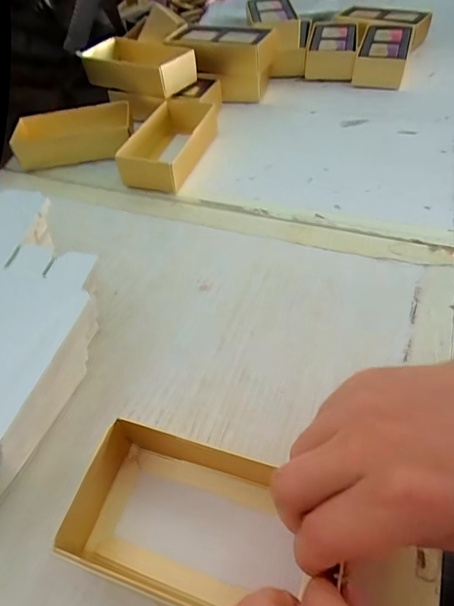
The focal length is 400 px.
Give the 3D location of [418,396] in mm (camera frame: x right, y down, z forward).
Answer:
(71, 35, 151)

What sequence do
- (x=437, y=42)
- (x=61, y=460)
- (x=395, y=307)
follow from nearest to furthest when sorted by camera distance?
(x=61, y=460) → (x=395, y=307) → (x=437, y=42)

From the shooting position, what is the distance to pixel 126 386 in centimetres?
24.3

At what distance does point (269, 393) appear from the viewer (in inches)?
9.17

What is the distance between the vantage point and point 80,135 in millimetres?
415

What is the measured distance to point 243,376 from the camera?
0.242 meters

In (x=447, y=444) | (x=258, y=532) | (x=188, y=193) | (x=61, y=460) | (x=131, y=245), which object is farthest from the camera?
(x=188, y=193)

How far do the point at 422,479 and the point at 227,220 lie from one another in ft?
0.827

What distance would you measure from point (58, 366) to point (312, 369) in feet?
0.485

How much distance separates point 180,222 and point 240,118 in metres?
0.185

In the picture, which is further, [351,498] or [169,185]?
[169,185]

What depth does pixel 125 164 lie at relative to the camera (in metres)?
0.354

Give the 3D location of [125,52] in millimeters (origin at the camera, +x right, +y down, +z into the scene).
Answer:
(-119, -291, 471)

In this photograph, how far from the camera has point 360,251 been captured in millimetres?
300

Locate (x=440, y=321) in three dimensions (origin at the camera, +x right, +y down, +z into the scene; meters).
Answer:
(0.134, 0.012, 0.254)

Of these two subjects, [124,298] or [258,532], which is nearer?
[258,532]

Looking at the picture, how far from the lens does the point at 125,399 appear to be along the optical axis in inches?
9.33

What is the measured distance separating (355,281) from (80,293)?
0.599 feet

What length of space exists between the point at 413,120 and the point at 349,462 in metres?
0.395

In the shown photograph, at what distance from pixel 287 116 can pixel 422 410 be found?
39.5 cm

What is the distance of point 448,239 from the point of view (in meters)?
0.298

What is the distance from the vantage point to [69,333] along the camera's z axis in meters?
0.238
